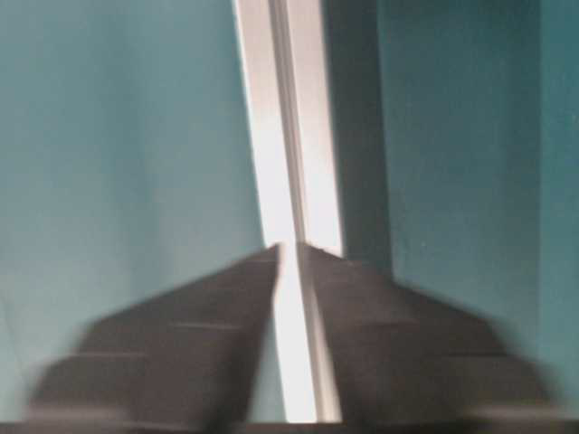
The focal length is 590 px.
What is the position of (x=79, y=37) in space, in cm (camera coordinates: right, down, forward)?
(-8.8, -8.0, 24.9)

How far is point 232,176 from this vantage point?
269mm

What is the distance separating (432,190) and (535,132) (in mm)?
48

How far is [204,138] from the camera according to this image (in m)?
0.264

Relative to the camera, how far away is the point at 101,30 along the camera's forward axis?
0.249m

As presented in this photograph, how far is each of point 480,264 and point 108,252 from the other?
174 millimetres

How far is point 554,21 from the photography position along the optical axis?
0.233 metres

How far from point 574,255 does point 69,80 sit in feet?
0.774

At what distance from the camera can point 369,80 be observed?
247 mm

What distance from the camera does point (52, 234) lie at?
27.7 cm

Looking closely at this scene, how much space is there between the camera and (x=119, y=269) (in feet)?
0.928

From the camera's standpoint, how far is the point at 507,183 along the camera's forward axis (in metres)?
0.255

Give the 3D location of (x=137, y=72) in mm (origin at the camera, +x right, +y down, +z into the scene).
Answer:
(-64, -67, 256)

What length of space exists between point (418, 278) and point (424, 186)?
44 millimetres

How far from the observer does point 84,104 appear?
10.21 inches

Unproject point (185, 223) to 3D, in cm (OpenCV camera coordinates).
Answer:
(-4.7, -0.1, 27.7)

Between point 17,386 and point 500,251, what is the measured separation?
9.84 inches

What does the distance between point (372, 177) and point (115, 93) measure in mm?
119
